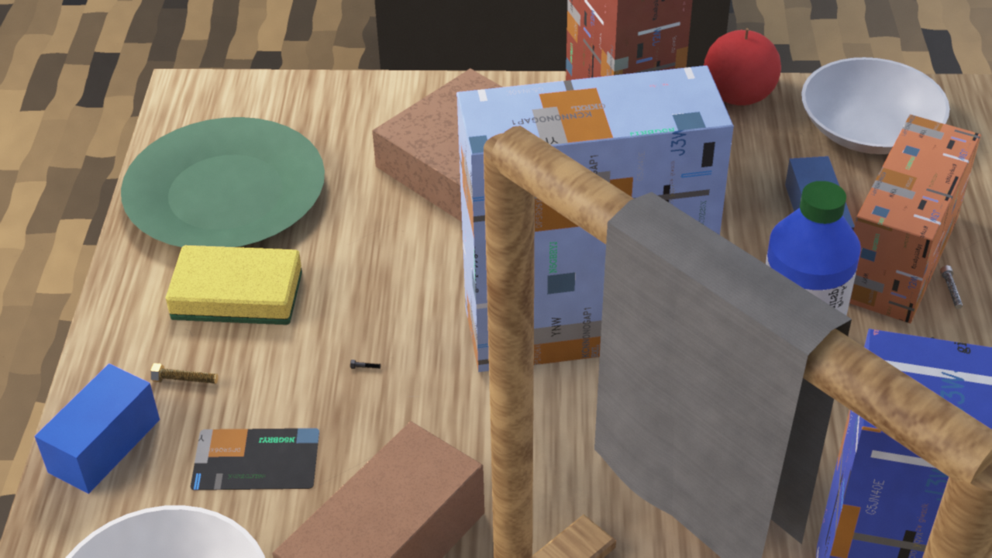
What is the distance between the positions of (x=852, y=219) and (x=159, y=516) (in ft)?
2.00

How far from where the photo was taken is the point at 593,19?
120.6cm

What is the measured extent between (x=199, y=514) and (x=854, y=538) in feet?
1.34

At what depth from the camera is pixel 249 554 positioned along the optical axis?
0.93 m

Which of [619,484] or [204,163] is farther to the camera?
[204,163]

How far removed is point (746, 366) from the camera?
602 mm

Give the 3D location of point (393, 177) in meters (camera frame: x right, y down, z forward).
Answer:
(-0.088, -0.087, 1.252)

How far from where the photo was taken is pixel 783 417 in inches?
23.61

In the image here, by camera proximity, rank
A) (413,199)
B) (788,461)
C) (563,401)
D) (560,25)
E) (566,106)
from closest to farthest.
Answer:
(788,461) → (566,106) → (563,401) → (413,199) → (560,25)

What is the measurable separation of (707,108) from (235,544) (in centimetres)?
42.0

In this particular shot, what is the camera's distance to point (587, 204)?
64.1cm

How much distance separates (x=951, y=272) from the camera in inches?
45.43

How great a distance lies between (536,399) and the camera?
1.07 meters

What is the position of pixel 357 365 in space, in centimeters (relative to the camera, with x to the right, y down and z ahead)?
(-10.3, 6.5, 109.6)

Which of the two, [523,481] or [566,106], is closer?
[523,481]

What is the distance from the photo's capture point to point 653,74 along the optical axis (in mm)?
1004

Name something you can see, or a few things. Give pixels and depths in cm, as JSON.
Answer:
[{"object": "bowl", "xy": [870, 101], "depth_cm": 131.3}]

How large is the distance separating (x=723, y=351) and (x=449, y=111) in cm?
67.9
